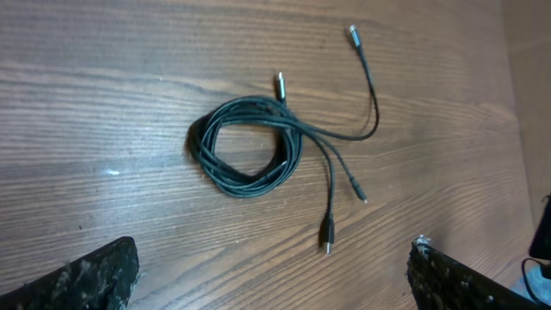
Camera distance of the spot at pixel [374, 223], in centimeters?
39.2 centimeters
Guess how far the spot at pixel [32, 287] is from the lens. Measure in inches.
2.4 inches
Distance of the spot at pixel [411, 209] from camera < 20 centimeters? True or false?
False
